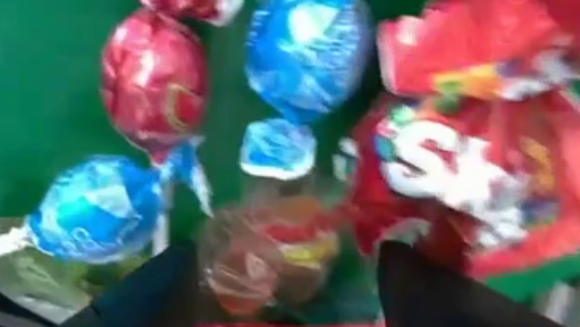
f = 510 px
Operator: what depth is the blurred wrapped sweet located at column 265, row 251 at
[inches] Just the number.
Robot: 4.5
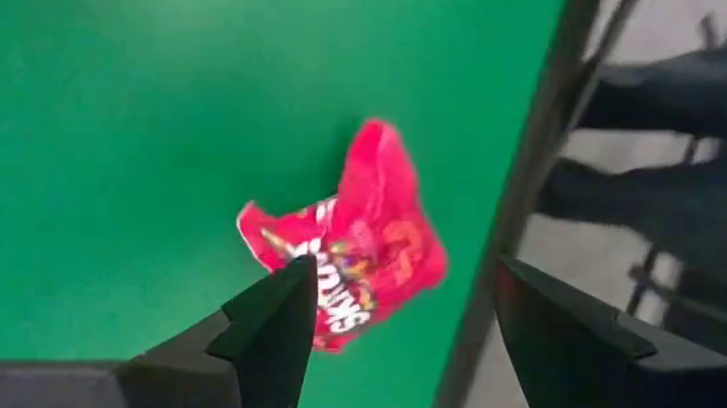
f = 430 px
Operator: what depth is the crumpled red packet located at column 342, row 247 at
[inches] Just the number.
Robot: 5.6
